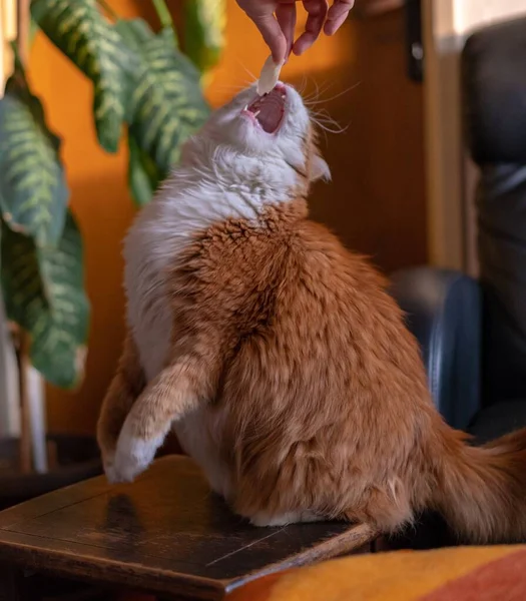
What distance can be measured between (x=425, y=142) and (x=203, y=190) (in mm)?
994

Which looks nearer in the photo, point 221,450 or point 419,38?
point 221,450

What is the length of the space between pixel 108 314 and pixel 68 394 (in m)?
0.24

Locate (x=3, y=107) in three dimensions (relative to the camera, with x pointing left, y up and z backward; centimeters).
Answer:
(45, 33, -137)

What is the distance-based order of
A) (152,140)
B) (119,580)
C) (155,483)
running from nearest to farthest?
(119,580)
(155,483)
(152,140)

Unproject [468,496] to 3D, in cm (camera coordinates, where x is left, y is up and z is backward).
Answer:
(-22, -21, -86)

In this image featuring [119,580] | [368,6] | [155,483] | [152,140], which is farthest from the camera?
[368,6]

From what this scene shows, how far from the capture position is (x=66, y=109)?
2.11m

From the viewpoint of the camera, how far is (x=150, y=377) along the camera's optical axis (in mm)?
921

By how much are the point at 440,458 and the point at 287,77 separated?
116cm

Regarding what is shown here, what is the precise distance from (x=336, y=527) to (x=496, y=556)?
17 centimetres

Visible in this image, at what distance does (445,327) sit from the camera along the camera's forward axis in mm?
1211

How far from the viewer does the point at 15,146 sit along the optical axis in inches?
52.8

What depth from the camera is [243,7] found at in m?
0.85

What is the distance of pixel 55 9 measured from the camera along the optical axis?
138 centimetres

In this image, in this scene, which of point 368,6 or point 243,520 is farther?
point 368,6

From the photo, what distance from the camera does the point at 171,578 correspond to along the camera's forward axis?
0.72 m

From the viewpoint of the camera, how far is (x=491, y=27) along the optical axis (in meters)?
1.43

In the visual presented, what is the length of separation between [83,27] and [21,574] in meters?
0.91

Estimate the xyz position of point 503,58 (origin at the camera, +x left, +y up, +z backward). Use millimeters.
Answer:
(-423, 426, -1386)

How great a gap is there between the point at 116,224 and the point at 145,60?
70 centimetres

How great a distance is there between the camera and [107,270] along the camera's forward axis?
2.11 meters

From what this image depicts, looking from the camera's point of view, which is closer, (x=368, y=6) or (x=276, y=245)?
(x=276, y=245)
